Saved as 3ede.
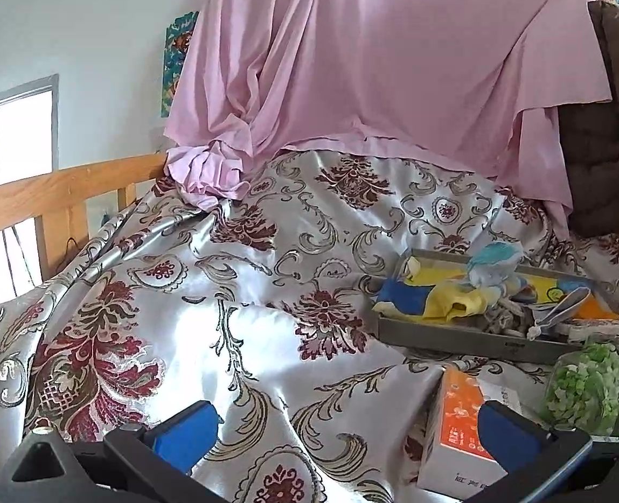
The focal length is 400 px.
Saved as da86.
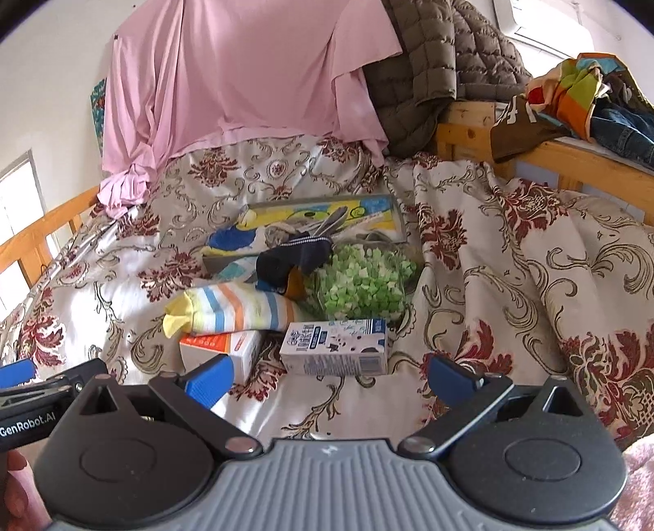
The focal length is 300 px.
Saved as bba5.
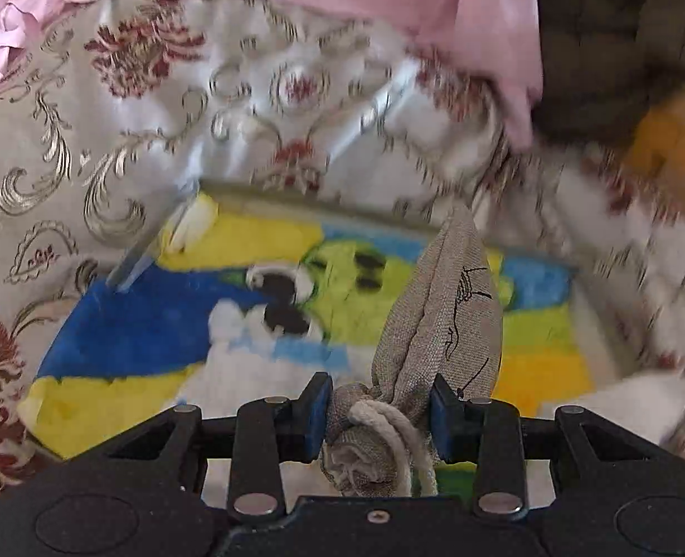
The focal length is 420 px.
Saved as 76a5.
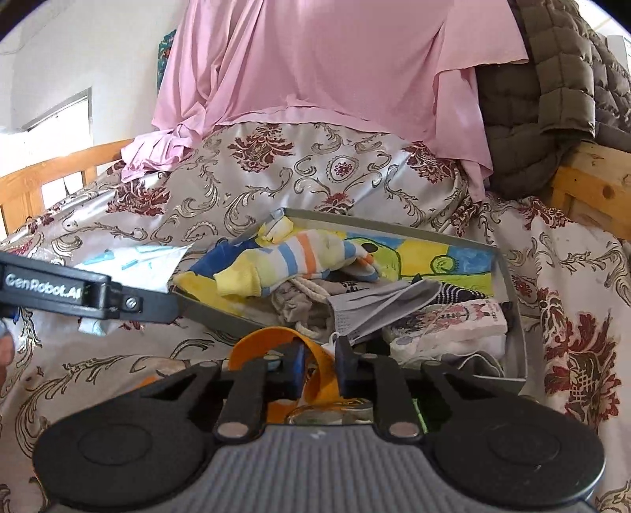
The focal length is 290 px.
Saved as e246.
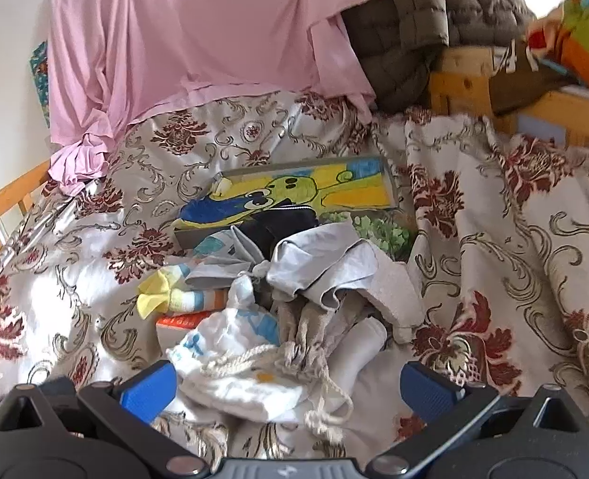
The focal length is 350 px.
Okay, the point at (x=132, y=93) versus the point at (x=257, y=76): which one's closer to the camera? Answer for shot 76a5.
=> The point at (x=257, y=76)
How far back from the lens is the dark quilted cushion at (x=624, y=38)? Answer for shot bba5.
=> 414 mm
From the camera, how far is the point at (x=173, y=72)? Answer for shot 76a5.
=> 827 mm
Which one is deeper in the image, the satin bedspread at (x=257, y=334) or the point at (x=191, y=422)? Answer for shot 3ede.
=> The satin bedspread at (x=257, y=334)
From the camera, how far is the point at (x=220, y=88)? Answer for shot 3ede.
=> 1167 mm
